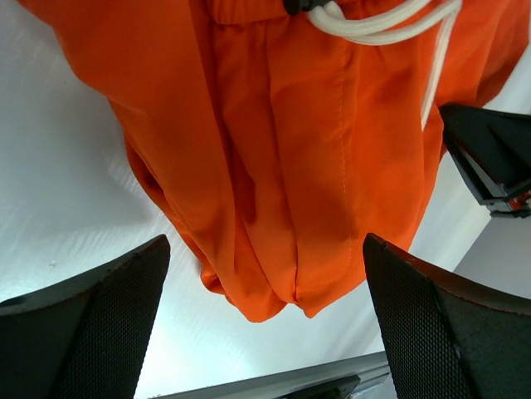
[request] Would turning the camera right swing it away from or toward the white drawstring at (369, 31)?
[reply] Toward
[request] To move the white drawstring at (369, 31) away from the middle of the image, do I slide it left or right?
[reply] Right
